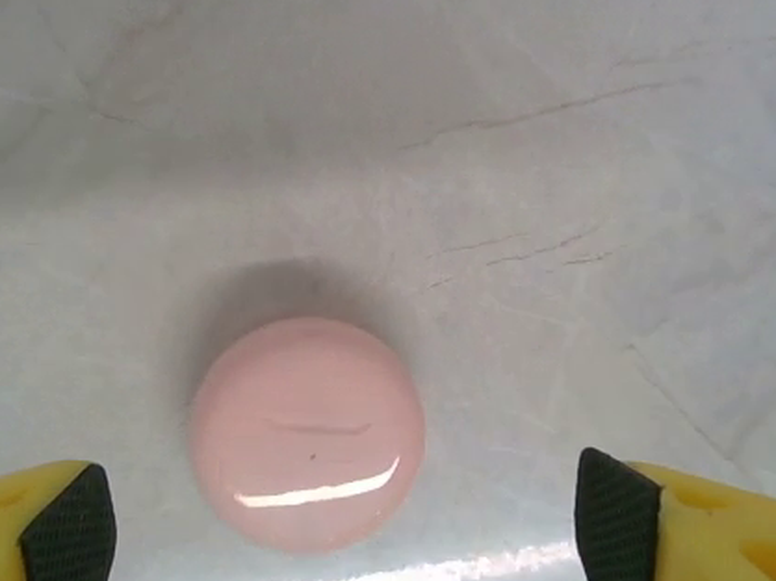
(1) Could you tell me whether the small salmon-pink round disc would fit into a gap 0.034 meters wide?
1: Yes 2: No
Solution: 2: No
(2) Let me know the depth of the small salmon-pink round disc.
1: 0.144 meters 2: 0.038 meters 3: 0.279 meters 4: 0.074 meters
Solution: 1: 0.144 meters
